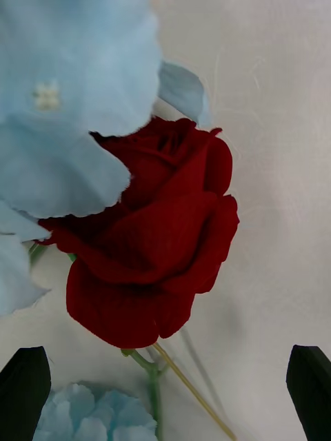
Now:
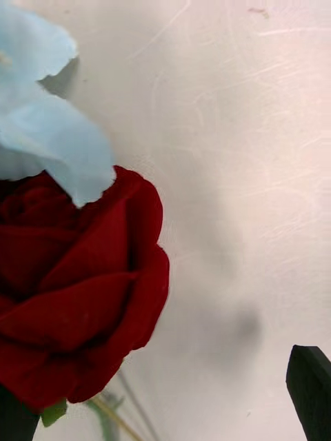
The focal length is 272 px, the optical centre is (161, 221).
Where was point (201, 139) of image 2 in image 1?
[257, 103]
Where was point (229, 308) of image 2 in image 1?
[286, 261]
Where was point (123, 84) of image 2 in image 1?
[188, 60]
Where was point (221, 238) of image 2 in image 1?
[277, 192]
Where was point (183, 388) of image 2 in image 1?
[243, 348]
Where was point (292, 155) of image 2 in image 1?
out of view
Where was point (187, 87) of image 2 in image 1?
[245, 58]
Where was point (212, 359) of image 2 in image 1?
[271, 315]
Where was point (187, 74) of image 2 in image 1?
[244, 48]
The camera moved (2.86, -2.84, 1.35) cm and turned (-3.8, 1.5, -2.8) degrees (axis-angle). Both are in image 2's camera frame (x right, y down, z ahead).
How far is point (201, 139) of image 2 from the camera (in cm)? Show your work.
Same point in image 1: (257, 103)
Lens distortion: small
Without the rotation = (257, 103) rotated by (3.8, -1.5, 2.8) degrees = (258, 87)
Disparity in x = 258 − 201 = 57 px
Pixels from centre = 258 − 161 = 97 px
Depth = (focal length × move right − pixels from centre × move ahead) ÷ disparity = (272 × 2.86 − 97 × 1.35) ÷ 57 = (777.92 − 130.95) ÷ 57 = 646.97 ÷ 57 = 11.4 cm
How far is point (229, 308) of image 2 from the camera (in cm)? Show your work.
Same point in image 1: (286, 261)
Lens distortion: small
Without the rotation = (286, 261) rotated by (3.8, -1.5, 2.8) degrees = (275, 248)
Disparity in y = 248 − 308 = -60 px
Pixels from centre = 248 − 221 = 27 px
Depth = (focal length × move down − pixels from centre × move ahead) ÷ disparity = (272 × (-2.84) − 27 × 1.35) ÷ (-60) = (-772.48 − 36.45) ÷ (-60) = -808.93 ÷ (-60) = 13.5 cm
